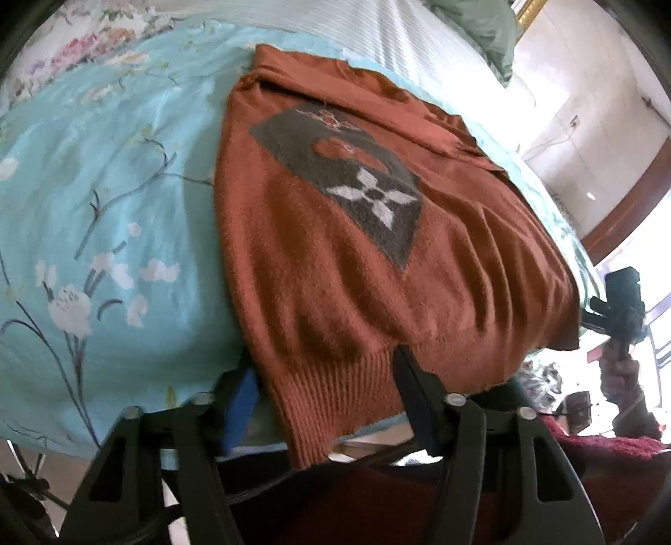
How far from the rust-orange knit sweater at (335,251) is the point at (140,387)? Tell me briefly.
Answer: 4.5 inches
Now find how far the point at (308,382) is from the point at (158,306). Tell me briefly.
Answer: Somewhere around 3.0 inches.
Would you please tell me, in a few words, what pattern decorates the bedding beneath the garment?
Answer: Pale flowers and dark branches
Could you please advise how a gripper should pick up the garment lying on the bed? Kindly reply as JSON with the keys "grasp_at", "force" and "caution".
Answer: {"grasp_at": "a fold or the edge of the hem", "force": "gentle but firm pinch", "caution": "avoid catching the bedding underneath or stretching the fabric"}
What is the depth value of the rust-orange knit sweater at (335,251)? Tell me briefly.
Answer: Approximately 5.1 inches.
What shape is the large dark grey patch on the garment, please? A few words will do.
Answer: A diamond shape
